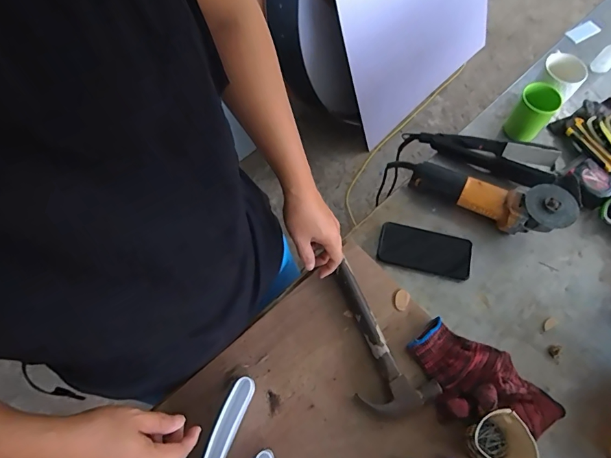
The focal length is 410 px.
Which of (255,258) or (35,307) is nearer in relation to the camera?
(35,307)

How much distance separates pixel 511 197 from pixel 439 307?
233mm

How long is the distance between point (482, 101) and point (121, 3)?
1878mm

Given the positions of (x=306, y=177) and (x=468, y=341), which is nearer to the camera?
(x=306, y=177)

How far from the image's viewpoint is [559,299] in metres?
0.69

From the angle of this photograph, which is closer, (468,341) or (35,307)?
(35,307)

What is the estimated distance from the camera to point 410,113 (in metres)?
1.73

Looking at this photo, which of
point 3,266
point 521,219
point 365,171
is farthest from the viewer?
point 365,171

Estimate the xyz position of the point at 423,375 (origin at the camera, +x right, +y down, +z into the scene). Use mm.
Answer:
(185, 228, 625)

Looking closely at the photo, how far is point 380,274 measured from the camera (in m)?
0.70

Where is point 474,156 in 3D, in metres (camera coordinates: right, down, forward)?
(0.339, -0.144, 0.795)

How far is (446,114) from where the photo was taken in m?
1.75

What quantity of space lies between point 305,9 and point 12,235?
1.24 m

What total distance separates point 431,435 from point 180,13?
61.1 cm

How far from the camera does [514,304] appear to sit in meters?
0.69

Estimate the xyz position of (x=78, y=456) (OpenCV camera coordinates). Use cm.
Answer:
(-21.1, 21.3, 39.9)

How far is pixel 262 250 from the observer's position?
0.60 meters

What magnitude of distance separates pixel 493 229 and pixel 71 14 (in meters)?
0.73

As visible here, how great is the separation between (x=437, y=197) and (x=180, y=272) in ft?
1.76

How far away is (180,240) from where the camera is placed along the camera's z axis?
36.9 cm

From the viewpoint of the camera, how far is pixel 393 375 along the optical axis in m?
0.61

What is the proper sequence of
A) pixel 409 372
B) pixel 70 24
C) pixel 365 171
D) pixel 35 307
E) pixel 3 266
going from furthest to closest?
1. pixel 365 171
2. pixel 409 372
3. pixel 35 307
4. pixel 3 266
5. pixel 70 24

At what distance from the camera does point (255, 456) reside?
0.57 meters
